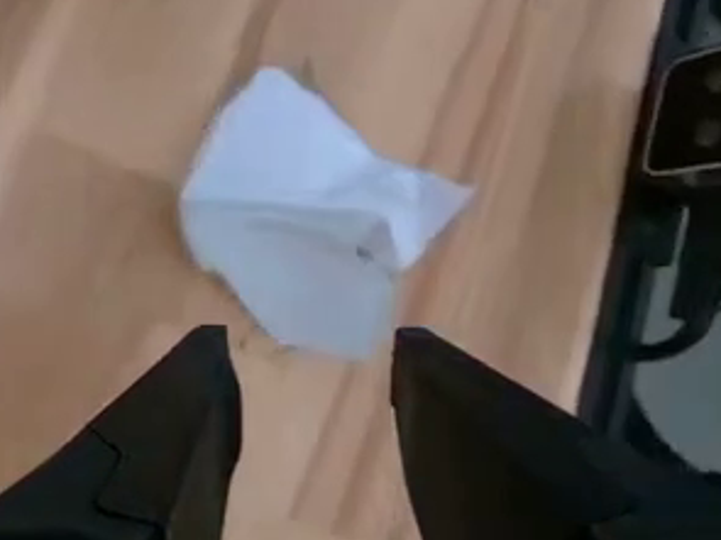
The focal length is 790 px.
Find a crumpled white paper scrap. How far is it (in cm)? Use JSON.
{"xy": [311, 235], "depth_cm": 20.7}
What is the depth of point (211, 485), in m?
0.086
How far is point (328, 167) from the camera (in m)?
0.218
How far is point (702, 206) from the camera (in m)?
0.238
